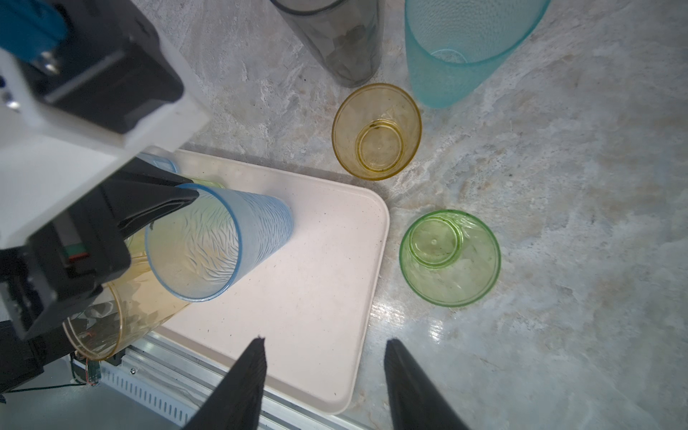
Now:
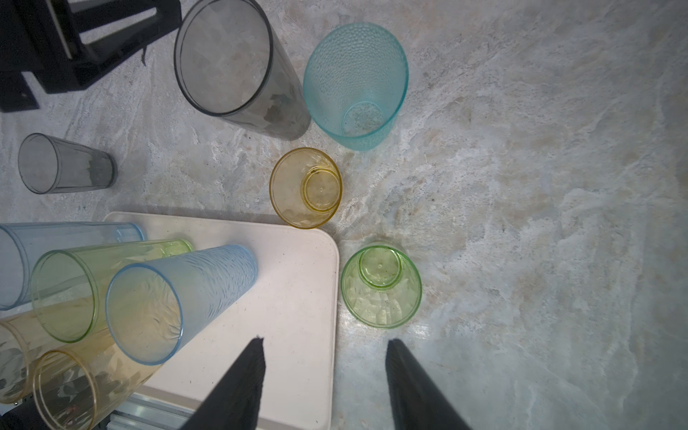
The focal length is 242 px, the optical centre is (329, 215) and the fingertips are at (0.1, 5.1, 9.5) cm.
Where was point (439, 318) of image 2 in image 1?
[493, 309]
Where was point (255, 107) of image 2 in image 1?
[336, 18]
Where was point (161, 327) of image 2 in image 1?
[198, 268]
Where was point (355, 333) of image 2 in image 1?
[392, 309]
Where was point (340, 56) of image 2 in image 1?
out of view
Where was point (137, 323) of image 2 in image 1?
[173, 258]
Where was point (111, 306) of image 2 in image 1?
[151, 232]
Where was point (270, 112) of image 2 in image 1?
[348, 36]
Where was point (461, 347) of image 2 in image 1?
[513, 345]
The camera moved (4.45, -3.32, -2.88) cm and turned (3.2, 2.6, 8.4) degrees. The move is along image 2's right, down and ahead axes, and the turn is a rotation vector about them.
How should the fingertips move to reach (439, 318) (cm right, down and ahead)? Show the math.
Match in image 1: (493, 309)
Lens distortion: small
With the camera's turn undone = (493, 309) rotated by (-3.2, -2.6, -8.4) degrees = (493, 298)
Parallax in x = 493 - 439 = 54 px
Pixels from centre = 493 - 329 = 164 px
Depth = (focal length · move right - pixels from centre · move ahead) / parallax = (242 · 4.45 - 164 · (-2.88)) / 54 = (1076.9 - (-472.32)) / 54 = 1549.22 / 54 = 28.7 cm
Right of the camera ≈ 13.2 cm
Down from the camera ≈ 11.5 cm
Offset = (right, down, depth) - fingertips = (13.2, 11.5, 28.7) - (0.1, 5.1, 9.5) = (13.1, 6.4, 19.2) cm
Between the fingers? no
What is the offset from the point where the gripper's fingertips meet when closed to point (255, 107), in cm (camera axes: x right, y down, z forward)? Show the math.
Match in image 1: (336, 18)
Lens distortion: small
With the camera's turn undone = (336, 18) rotated by (-3.2, -2.6, -8.4) degrees = (298, 41)
Parallax in y = 41 - 107 = -66 px
Pixels from centre = 41 - 215 = -174 px
Depth = (focal length · move down - pixels from centre · move ahead) / parallax = (242 · (-3.32) - (-174) · (-2.88)) / (-66) = (-803.44 - 501.12) / (-66) = -1304.56 / (-66) = 19.8 cm
Right of the camera ≈ -6.0 cm
Down from the camera ≈ -8.2 cm
Offset = (right, down, depth) - fingertips = (-6.0, -8.2, 19.8) - (0.1, 5.1, 9.5) = (-6.1, -13.3, 10.3) cm
Between the fingers? no
